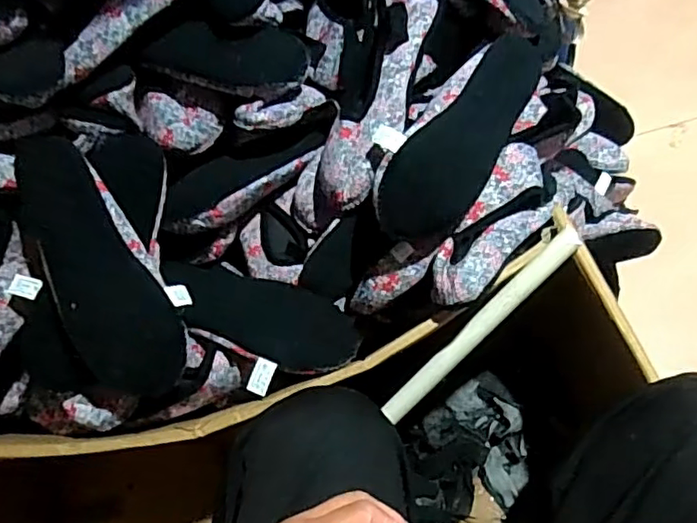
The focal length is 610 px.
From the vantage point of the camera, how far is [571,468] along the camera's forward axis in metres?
0.461

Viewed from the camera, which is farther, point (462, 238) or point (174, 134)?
point (174, 134)

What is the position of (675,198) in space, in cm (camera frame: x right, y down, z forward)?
(55.1, -10.6, 98.5)

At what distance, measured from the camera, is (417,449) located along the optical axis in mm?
752

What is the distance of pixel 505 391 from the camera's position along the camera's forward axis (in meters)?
0.776

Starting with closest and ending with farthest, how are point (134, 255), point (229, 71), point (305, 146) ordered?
1. point (134, 255)
2. point (229, 71)
3. point (305, 146)

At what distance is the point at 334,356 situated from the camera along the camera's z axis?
0.629m

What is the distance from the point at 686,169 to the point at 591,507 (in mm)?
796

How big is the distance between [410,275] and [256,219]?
8.20 inches

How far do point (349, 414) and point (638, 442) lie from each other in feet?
0.734

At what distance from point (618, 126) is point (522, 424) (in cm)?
50.0

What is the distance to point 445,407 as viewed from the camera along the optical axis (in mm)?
771

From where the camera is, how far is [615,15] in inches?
50.07

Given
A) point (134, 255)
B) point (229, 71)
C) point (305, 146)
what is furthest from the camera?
point (305, 146)

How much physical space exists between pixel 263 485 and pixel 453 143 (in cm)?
38.0

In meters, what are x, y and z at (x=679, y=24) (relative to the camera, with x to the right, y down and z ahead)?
(0.671, -0.479, 1.214)

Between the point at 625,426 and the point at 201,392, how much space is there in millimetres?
415

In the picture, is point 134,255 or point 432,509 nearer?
point 134,255

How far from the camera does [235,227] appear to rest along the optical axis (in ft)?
2.406

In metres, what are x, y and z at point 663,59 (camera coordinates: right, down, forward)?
(0.623, -0.397, 1.180)

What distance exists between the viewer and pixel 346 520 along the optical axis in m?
0.339

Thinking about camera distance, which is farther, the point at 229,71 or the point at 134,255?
the point at 229,71

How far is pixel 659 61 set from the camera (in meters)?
1.182
